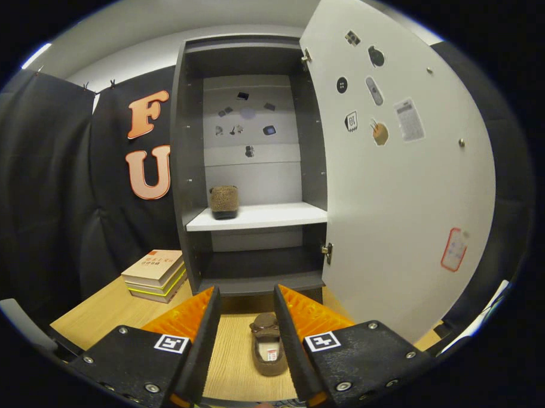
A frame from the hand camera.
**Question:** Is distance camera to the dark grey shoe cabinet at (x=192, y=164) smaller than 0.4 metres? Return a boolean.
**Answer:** false

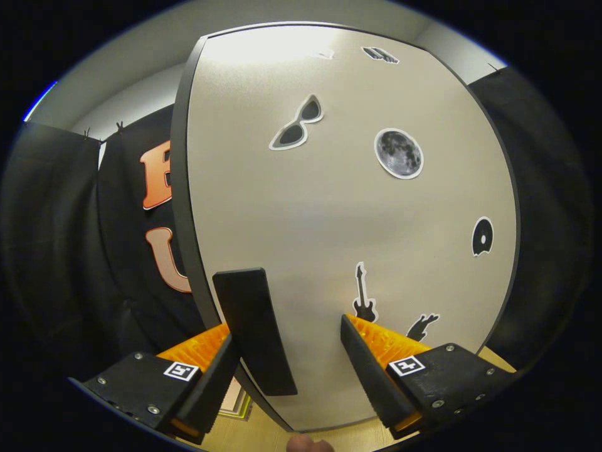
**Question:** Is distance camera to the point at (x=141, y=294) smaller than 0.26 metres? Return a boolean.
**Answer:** false

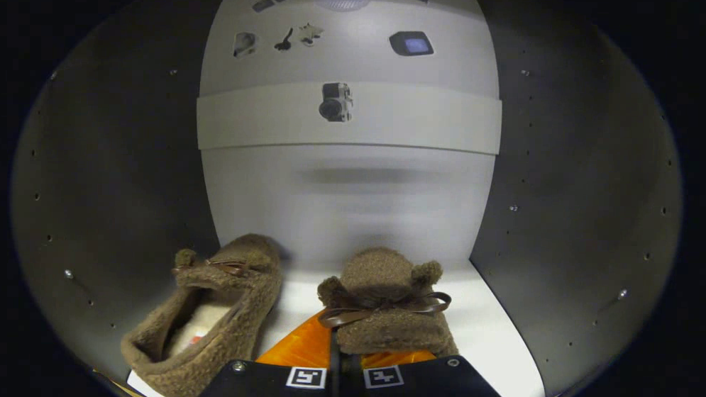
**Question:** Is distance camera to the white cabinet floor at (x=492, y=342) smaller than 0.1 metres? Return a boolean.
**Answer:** false

